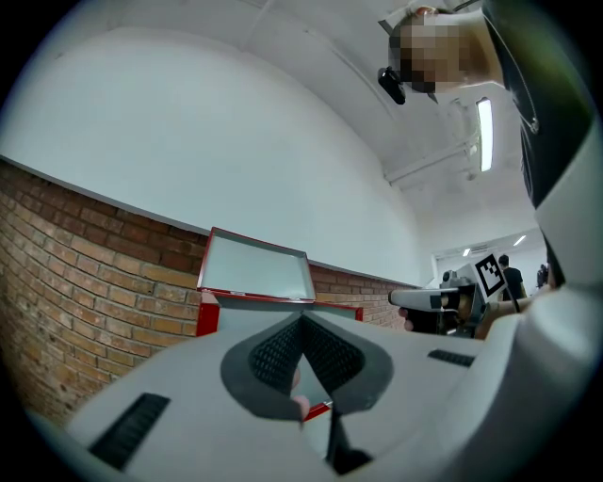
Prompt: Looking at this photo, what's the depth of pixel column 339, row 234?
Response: 80.1 centimeters

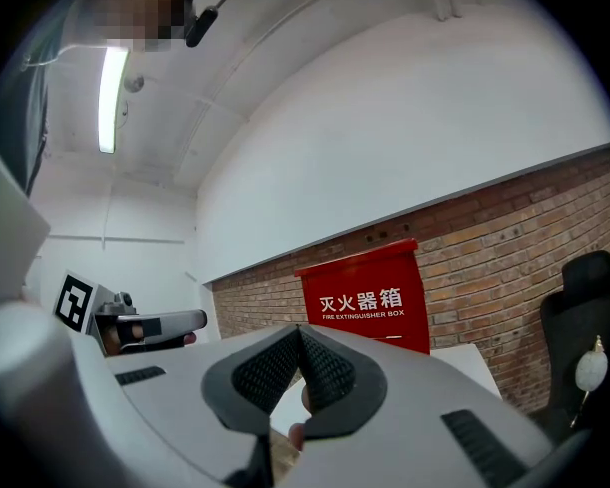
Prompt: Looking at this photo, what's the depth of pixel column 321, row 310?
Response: 42.0 centimeters

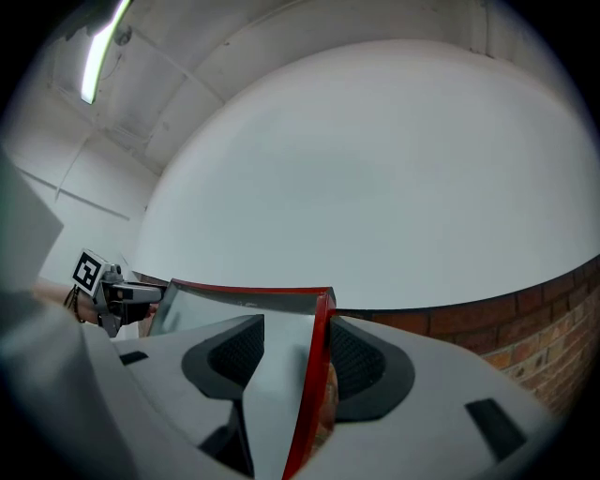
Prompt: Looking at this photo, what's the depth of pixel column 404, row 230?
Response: 13.9 centimeters

